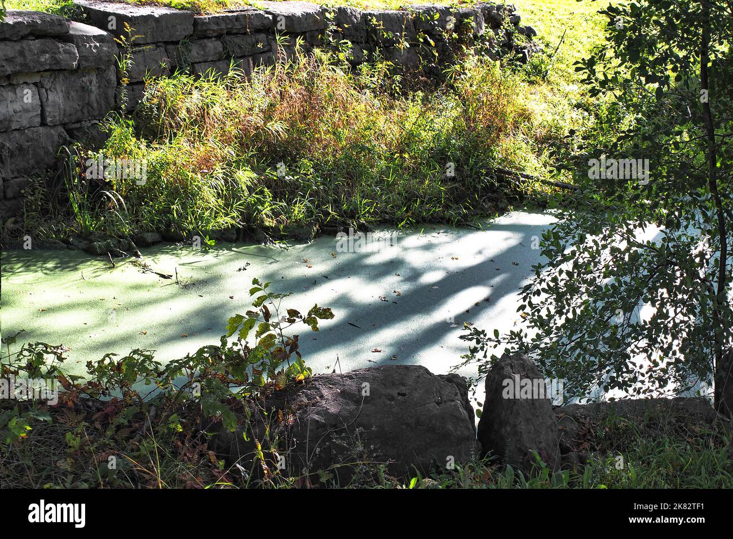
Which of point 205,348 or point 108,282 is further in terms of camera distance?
point 108,282

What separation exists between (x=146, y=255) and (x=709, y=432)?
4.04m

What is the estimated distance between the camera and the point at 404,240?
619 cm

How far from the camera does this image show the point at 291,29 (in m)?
7.80

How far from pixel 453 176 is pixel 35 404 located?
5.07m

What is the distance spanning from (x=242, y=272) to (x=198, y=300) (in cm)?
55

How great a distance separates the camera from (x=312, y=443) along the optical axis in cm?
281

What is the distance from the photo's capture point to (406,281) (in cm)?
536

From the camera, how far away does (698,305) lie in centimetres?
329

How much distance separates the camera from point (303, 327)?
4586 millimetres

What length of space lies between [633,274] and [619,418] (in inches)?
25.4

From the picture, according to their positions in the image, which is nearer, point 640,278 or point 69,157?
point 640,278

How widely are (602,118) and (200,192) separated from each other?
335cm

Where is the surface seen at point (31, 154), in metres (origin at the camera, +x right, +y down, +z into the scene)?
(-2.72, -0.93, 5.86)

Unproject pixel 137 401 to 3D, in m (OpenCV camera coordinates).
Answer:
(-0.95, 0.55, 2.99)

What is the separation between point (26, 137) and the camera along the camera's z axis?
19.0 feet

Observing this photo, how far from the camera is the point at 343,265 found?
557 cm

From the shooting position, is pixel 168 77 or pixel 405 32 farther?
pixel 405 32

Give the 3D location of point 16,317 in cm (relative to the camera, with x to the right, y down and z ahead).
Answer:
(-216, 29, 444)

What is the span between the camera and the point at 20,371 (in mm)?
3625

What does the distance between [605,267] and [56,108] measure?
4.72 metres
